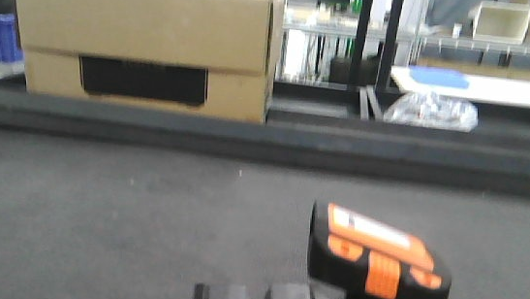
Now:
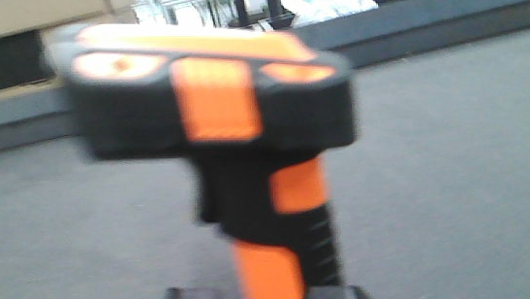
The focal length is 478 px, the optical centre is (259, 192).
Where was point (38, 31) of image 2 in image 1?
[207, 71]
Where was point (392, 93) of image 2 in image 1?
[464, 225]
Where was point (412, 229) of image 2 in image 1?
out of view
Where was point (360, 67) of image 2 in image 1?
[445, 185]
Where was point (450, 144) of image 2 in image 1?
[494, 292]
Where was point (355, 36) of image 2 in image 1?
[449, 161]
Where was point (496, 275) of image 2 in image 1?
out of view
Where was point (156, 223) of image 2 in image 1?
[264, 266]
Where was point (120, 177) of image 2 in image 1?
[238, 212]
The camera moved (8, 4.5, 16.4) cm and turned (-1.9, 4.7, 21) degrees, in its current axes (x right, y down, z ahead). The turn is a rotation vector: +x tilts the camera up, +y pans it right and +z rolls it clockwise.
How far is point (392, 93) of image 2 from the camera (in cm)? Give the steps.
In image 1: (464, 225)
Lens distortion: small
Corrected for the turn = (464, 225) rotated by (1.9, -4.7, -21) degrees = (415, 142)
Disparity in y = 142 - 93 = 49 px
Pixels from centre = 142 - 192 = -50 px
Depth = (focal length * move down - pixels from centre * move ahead) / disparity = (478 * 4.5 - (-50) * 16.4) / 49 = (2151 - (-820)) / 49 = 2971 / 49 = 60.6 cm
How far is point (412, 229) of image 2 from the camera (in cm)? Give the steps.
In image 1: out of view, so can't triangulate
Depth ≈ 34.4 cm
